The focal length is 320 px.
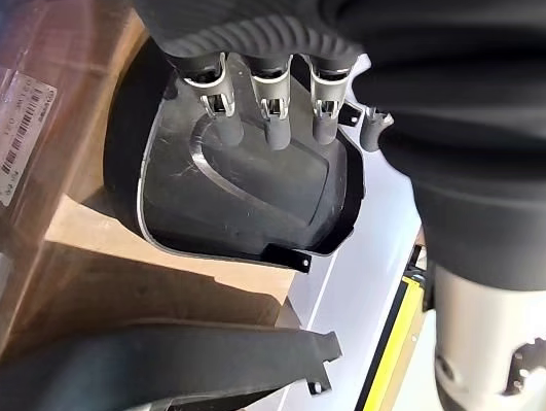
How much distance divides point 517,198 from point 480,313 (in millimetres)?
26

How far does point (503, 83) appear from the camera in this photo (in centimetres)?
4.2

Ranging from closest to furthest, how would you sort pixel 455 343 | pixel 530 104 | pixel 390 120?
pixel 530 104
pixel 455 343
pixel 390 120

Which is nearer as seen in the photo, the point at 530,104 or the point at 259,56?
the point at 530,104

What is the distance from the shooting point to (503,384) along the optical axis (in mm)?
64

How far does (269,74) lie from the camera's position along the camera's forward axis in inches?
5.56

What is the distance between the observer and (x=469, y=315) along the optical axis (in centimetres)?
6.1

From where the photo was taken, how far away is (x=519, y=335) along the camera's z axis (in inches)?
2.27

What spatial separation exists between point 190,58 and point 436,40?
7.4 cm

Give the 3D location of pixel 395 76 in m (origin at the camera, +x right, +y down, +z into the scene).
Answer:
(0.021, -0.022, 0.054)

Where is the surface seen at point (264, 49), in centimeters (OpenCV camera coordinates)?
(-0.2, -3.9, 8.2)

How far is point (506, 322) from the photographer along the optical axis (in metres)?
0.06

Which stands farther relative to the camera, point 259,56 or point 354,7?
point 259,56

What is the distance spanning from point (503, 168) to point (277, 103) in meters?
0.13

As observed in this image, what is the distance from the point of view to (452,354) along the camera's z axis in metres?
0.07

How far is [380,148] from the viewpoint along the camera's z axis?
0.218 ft

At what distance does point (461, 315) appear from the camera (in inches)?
2.45

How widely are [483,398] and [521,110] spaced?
6.2 centimetres

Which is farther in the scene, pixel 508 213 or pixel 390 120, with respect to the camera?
pixel 390 120

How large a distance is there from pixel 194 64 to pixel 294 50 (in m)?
0.05

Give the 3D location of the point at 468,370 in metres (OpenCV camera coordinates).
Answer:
(0.042, 0.036, 0.066)

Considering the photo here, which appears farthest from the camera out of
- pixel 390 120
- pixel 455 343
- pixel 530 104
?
pixel 390 120
